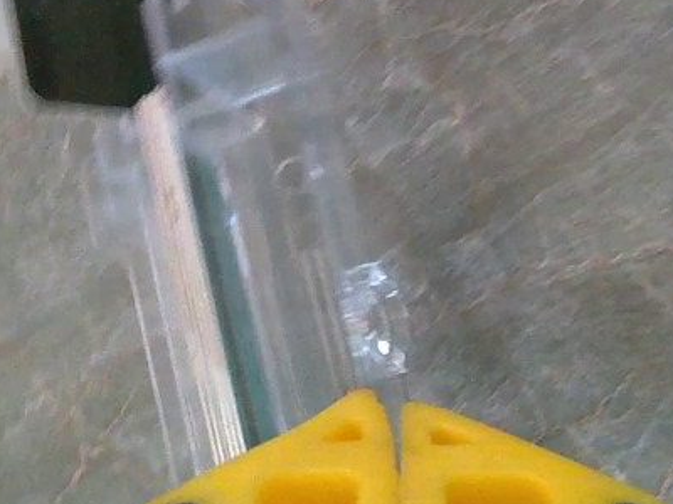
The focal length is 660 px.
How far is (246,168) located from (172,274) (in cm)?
4.9

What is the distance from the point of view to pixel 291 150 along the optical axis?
213 mm

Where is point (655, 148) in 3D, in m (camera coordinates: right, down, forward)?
(0.080, -0.026, 0.157)

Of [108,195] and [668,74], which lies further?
[108,195]

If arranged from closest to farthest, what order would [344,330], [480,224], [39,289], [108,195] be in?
[480,224] → [344,330] → [108,195] → [39,289]

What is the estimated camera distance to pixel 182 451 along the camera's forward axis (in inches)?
9.62

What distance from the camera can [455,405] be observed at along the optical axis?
190mm

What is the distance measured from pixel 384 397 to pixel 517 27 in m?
0.115

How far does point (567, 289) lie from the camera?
17.1cm

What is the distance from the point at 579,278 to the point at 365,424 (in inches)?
4.12

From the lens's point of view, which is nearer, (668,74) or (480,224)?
(668,74)

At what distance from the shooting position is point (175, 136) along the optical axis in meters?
0.236

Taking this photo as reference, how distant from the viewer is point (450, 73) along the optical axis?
184 mm

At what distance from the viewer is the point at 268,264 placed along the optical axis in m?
0.220

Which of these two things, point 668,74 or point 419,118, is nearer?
point 668,74

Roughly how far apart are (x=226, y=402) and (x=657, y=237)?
0.148m

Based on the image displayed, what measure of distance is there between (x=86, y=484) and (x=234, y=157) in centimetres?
14.2

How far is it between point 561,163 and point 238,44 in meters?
0.116

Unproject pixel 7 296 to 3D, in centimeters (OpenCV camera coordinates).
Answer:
(-13.6, 1.8, 29.0)

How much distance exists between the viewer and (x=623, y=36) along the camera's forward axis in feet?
0.519

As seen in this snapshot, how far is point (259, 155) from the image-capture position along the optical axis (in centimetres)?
21.9

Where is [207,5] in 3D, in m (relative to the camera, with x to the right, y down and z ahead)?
(-0.044, -0.085, 0.225)

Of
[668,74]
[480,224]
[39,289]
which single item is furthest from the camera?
[39,289]
